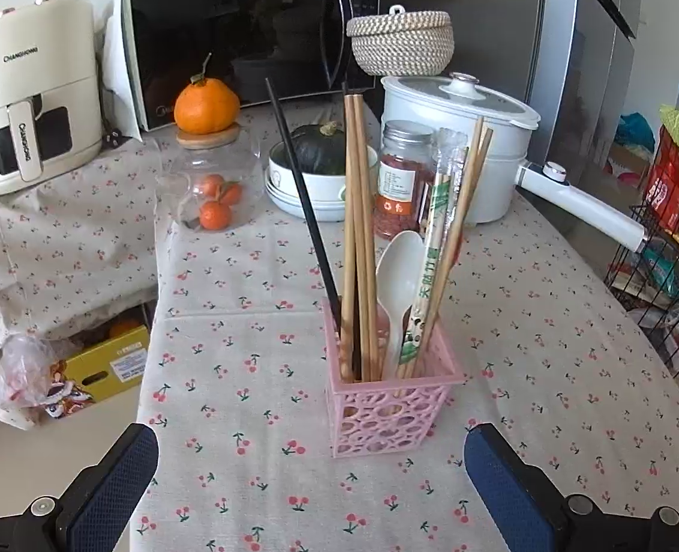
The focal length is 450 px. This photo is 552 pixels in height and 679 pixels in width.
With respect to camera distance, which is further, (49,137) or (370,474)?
(49,137)

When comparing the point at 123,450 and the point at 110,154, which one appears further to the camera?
the point at 110,154

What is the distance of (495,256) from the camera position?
47.1 centimetres

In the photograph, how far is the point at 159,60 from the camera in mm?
406

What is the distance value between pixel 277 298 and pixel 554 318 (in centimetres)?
32.4

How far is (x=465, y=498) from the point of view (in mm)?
228

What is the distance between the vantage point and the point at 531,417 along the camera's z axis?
0.285 meters

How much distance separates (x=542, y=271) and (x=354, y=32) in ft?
1.445

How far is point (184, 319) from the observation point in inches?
13.59

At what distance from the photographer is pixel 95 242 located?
499 mm

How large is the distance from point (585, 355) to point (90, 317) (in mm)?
721

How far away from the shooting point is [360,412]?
0.213m

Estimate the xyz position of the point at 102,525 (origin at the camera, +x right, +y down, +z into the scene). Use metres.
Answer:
(-0.050, 0.052, 0.053)

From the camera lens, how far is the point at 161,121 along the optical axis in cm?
45.9

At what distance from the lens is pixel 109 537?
0.177 ft

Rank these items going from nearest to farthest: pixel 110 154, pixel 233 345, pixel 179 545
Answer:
pixel 179 545 → pixel 233 345 → pixel 110 154

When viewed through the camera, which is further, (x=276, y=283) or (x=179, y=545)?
(x=276, y=283)

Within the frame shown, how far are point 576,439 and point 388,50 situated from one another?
539 millimetres

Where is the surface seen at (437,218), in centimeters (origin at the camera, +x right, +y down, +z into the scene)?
(5.7, -3.4, 21.0)

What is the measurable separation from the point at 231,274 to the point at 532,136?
0.628 metres

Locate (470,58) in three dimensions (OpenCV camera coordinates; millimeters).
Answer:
(282, -468, 653)

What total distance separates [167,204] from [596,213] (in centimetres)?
60.9

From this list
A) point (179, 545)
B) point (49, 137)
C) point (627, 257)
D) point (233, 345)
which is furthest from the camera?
point (627, 257)
